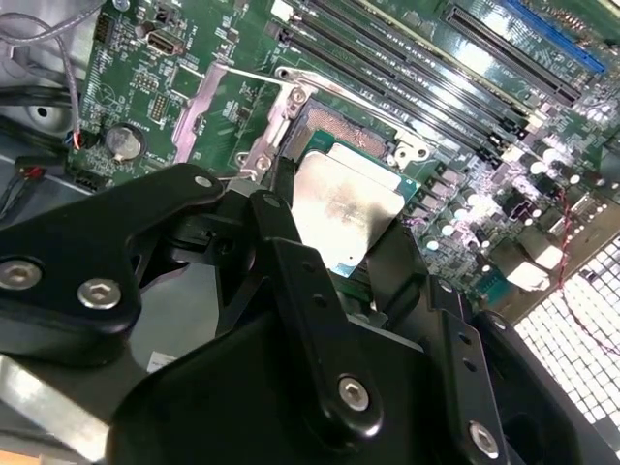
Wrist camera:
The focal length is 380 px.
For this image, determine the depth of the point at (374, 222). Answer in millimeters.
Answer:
150 millimeters.
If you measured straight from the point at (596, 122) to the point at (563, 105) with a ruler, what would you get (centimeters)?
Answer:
2.6 centimeters.
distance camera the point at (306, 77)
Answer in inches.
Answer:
8.2 inches.
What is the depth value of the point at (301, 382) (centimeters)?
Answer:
6.4 centimeters.
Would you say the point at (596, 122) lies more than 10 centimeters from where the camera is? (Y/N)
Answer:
Y.
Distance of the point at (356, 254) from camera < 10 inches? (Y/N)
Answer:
Y.
